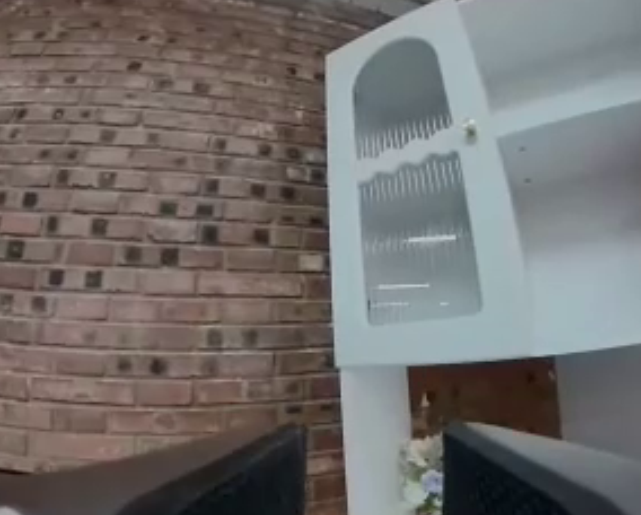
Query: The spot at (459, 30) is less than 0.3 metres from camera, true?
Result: no
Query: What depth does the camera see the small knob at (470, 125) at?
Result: ~0.456 metres
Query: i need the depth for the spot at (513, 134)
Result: ~0.437 metres
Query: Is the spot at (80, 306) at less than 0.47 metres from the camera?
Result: no
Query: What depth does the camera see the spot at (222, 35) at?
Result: ~0.951 metres
